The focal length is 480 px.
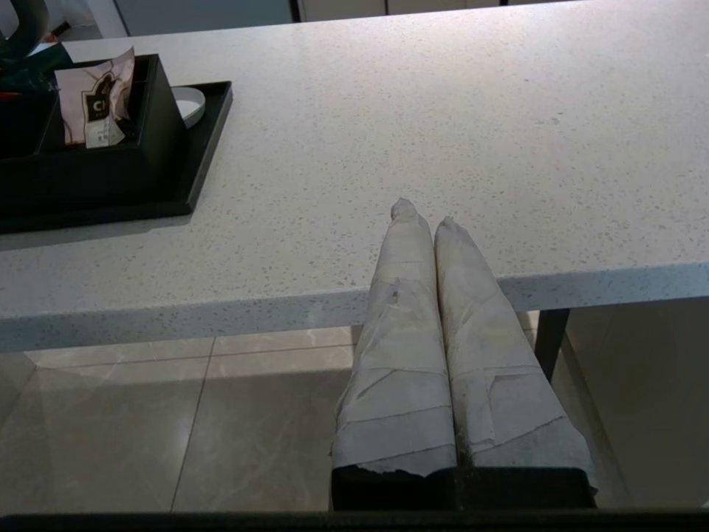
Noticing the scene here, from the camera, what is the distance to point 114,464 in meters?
1.28

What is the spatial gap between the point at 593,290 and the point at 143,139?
1.189ft

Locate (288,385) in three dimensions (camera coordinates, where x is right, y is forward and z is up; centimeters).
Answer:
(-18.5, 137.0, -34.0)

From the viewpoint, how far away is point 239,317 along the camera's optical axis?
1.159 feet

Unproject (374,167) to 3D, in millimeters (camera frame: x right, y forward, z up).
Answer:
(19, 429, 89)

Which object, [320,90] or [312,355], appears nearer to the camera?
[320,90]

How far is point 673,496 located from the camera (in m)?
0.84

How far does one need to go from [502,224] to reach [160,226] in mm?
274

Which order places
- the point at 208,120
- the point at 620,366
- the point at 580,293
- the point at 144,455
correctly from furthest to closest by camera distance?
the point at 144,455, the point at 620,366, the point at 208,120, the point at 580,293

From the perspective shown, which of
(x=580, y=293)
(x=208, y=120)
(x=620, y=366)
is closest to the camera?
(x=580, y=293)

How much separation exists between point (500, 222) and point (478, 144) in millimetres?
110

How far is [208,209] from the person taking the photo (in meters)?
0.41

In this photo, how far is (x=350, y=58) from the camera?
592mm

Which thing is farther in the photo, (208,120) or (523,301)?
(208,120)

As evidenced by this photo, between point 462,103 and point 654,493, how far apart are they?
909 millimetres

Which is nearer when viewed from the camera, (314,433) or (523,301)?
(523,301)

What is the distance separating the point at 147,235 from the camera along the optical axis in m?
0.39

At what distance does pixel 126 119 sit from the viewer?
1.361 ft

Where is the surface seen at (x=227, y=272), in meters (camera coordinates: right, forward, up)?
(-0.092, 0.354, -0.005)

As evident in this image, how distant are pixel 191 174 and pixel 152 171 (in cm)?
3.8

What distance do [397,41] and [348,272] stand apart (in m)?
0.40

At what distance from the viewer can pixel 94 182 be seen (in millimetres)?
402

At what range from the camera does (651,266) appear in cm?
32.0
